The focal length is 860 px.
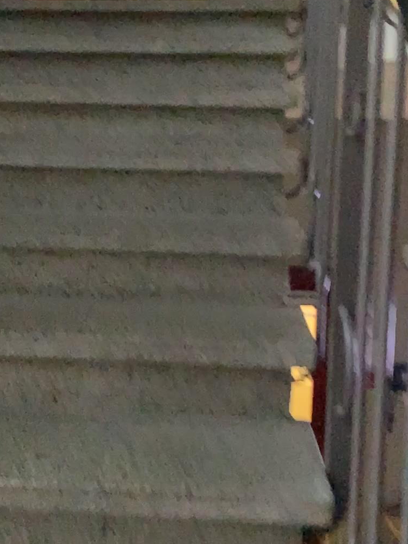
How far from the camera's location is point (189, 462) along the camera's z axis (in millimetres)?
1460

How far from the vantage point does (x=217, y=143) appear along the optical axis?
2362mm

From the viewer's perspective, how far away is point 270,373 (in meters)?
1.61

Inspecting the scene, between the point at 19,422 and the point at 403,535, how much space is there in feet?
2.75

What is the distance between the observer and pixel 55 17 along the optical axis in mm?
2714

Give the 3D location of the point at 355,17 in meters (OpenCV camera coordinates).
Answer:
(0.24, -0.40, 1.37)

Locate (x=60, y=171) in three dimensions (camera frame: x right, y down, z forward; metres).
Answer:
(-0.39, -0.27, 2.29)

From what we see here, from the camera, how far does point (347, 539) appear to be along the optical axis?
1.25 meters

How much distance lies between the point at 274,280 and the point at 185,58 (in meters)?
1.03

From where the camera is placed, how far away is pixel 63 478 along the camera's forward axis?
1.38 m

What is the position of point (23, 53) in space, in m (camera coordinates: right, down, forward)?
(-0.58, -0.70, 2.70)

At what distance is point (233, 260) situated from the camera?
1.95 metres

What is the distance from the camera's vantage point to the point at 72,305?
5.97 ft

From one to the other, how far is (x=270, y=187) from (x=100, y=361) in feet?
2.69

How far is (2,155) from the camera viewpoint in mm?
2288

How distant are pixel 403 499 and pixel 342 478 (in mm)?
422
